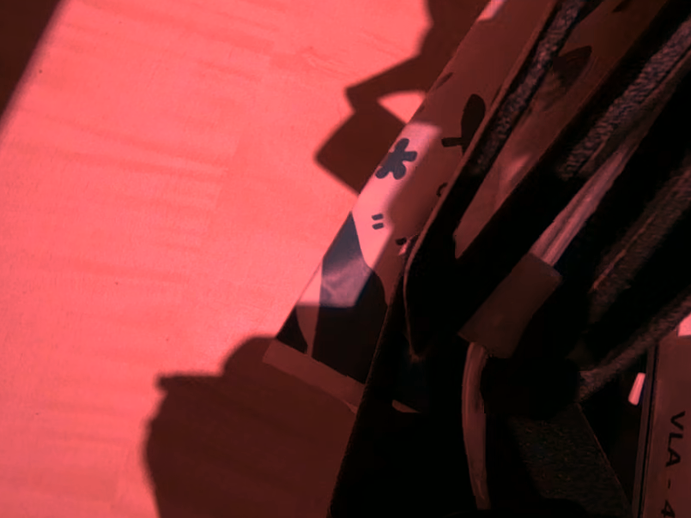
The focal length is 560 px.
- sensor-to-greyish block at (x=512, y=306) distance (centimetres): 6.2
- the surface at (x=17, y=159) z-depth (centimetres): 20.7
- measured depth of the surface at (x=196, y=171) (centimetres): 21.4
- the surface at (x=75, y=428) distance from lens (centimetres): 18.9
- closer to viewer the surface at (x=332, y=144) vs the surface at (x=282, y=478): surface at (x=282, y=478)
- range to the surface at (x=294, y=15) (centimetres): 23.4
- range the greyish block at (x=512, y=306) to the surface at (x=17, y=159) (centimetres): 20.1
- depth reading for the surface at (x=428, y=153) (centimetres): 14.1
